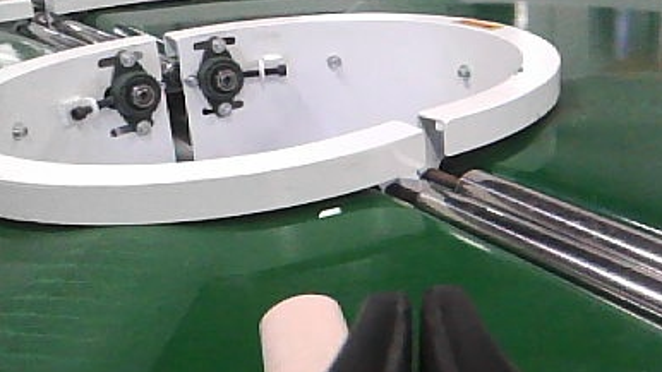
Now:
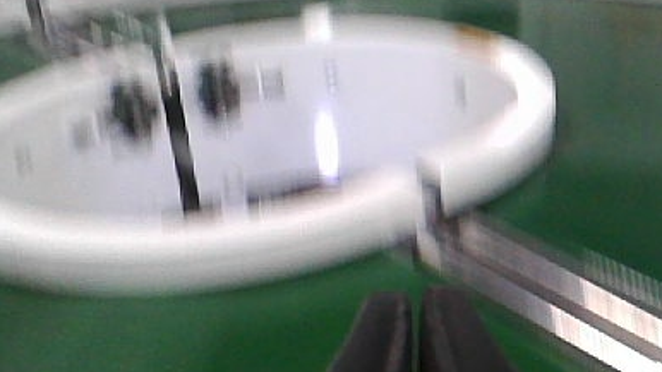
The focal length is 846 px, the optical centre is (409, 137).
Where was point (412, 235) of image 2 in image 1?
[412, 177]
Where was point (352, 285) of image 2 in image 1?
[350, 221]
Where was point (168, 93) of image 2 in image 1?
[169, 76]
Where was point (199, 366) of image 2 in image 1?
[189, 289]
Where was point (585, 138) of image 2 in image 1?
[591, 103]
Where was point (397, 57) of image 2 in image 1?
[400, 40]
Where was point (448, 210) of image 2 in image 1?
[449, 153]
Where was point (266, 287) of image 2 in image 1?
[261, 223]
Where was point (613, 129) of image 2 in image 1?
[619, 96]
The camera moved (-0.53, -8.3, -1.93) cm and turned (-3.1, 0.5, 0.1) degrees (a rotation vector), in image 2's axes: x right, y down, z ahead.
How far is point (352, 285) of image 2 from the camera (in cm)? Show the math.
Match in image 1: (350, 221)
Lens distortion: small
With the camera's turn undone = (350, 221) rotated by (3.1, -0.5, -0.1) degrees = (343, 175)
Disparity in y = 175 - 285 = -110 px
Pixels from centre = 175 - 137 = 38 px
Depth = (focal length * move down - pixels from centre * move ahead) / disparity = (846 * (-8.3) - 38 * (-1.93)) / (-110) = (-7021.8 - (-73.34)) / (-110) = -6948.46 / (-110) = 63.2 cm
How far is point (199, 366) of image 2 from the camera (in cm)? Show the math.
Match in image 1: (189, 289)
Lens distortion: small
With the camera's turn undone = (189, 289) rotated by (3.1, -0.5, -0.1) degrees = (183, 243)
Disparity in y = 243 - 366 = -123 px
Pixels from centre = 243 - 137 = 106 px
Depth = (focal length * move down - pixels from centre * move ahead) / disparity = (846 * (-8.3) - 106 * (-1.93)) / (-123) = (-7021.8 - (-204.58)) / (-123) = -6817.22 / (-123) = 55.4 cm
